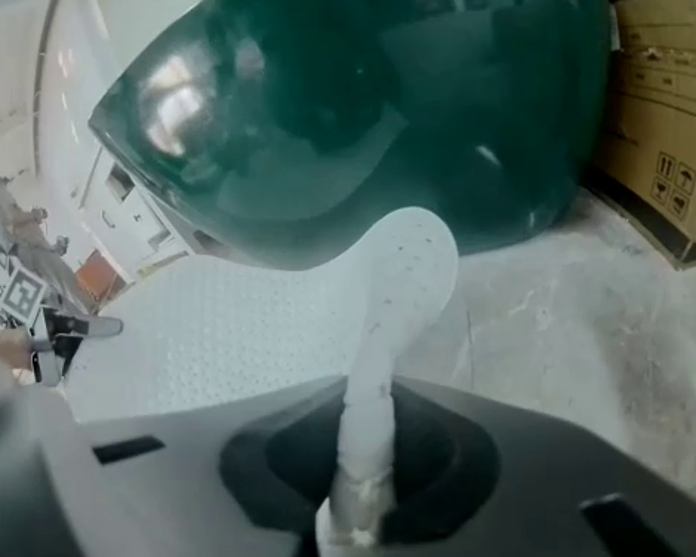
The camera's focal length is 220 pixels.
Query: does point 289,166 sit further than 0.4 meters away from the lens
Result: nope
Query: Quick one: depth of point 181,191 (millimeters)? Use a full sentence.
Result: From where the picture was taken, point 181,191 is about 373 millimeters away.
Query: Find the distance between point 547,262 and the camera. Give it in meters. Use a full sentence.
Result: The distance between the lens and point 547,262 is 0.329 meters.
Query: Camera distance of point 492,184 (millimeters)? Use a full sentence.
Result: Point 492,184 is at a depth of 290 millimeters.
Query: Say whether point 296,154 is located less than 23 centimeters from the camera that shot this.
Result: nope
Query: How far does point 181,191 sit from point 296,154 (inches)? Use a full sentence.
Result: Taking depth into account, point 296,154 and point 181,191 are 10.6 inches apart.
